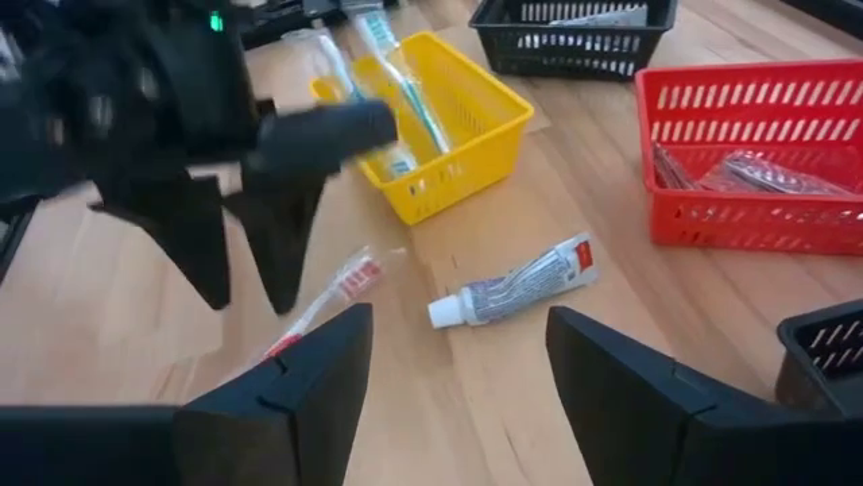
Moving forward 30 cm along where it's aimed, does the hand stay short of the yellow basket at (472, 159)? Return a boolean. false
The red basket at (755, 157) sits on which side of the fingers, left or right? I'd say right.
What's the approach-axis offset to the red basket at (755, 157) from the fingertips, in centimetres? 19.1 cm or so.
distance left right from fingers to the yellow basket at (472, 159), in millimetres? 18 mm to the right, approximately.
